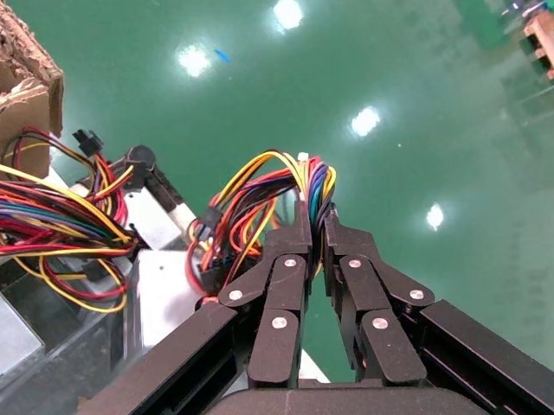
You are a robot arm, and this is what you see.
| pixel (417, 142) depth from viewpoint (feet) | 7.5 |
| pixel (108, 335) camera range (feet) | 1.4 |
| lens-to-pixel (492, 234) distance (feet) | 8.0 |
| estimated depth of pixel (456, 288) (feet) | 6.7 |
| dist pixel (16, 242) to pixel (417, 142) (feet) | 7.6 |
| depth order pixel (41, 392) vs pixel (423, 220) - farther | pixel (423, 220) |
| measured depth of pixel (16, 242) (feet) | 0.8 |
